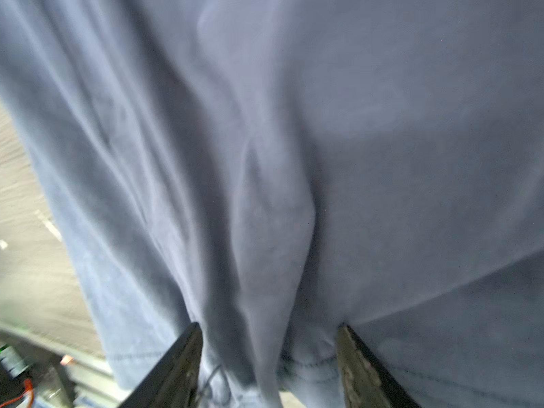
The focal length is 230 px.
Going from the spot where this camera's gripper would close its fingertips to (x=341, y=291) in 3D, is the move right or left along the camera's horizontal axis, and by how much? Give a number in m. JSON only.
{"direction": "right", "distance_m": 0.027}

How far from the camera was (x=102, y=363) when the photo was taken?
0.22 metres

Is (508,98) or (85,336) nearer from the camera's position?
(508,98)

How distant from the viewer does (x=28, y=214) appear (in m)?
0.19

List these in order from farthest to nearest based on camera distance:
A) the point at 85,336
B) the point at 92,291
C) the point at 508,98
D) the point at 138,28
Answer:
the point at 85,336
the point at 92,291
the point at 138,28
the point at 508,98

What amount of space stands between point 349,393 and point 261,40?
11.5cm

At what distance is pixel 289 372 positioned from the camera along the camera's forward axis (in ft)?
0.34

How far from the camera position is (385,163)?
7.2cm

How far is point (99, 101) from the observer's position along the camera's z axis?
0.10 m

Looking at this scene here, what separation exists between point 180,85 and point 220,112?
0.02 meters

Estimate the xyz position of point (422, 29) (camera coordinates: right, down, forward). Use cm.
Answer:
(4.0, -4.3, 6.0)

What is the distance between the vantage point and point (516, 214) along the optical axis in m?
0.06

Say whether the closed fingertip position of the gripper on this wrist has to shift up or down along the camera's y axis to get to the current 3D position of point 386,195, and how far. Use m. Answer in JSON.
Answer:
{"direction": "up", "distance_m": 0.053}

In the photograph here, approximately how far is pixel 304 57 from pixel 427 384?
0.12m

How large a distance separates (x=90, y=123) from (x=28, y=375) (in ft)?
1.13

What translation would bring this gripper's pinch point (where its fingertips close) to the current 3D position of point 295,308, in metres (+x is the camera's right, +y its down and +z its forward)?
(0.011, -0.009, 0.004)

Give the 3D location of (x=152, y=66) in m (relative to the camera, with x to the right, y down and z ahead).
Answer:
(-0.043, -0.046, 0.082)

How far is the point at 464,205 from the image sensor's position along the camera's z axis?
0.223 feet

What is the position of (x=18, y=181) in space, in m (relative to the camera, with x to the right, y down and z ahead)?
(-0.194, -0.016, 0.175)

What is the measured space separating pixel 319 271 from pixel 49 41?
0.473 feet

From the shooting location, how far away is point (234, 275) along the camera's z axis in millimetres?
103

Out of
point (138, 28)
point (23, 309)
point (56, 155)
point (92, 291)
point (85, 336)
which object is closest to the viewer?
point (138, 28)

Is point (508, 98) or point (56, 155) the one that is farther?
point (56, 155)

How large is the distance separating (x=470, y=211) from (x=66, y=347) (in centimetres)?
36.9

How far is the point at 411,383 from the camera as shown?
8.7 centimetres

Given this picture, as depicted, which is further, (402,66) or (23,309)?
(23,309)

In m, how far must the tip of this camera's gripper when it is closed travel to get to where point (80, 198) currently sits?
0.11
